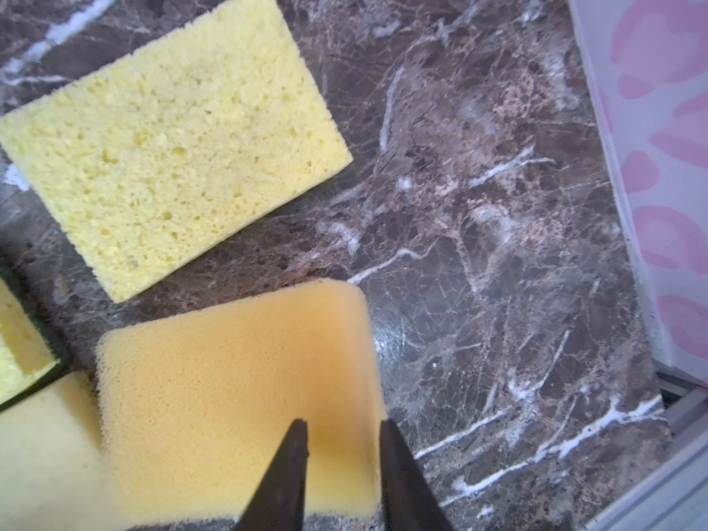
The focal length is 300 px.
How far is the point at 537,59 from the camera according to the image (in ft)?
0.588

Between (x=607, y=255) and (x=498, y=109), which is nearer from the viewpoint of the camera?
(x=498, y=109)

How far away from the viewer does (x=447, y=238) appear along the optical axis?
0.585ft

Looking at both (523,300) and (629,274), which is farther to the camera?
(629,274)

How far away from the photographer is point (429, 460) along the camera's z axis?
0.194 meters

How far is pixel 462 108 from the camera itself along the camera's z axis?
0.562 ft

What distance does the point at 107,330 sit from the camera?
13.8 cm

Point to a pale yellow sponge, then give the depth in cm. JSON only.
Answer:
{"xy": [168, 147], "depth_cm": 12.4}

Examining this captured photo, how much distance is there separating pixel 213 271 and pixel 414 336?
4.66 inches

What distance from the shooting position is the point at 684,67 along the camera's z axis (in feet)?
0.682

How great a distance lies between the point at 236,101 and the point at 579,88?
0.661 feet

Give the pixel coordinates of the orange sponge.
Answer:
(232, 390)

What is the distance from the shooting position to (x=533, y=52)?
178mm

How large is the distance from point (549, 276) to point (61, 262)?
0.271 m

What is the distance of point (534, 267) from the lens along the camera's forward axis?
19.6 centimetres

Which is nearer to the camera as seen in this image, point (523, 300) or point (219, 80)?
point (219, 80)

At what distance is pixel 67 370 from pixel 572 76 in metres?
0.313

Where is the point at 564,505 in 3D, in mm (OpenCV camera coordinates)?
(158, 168, 230)

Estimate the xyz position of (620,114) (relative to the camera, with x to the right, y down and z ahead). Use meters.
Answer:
(0.213, -0.113, 0.248)
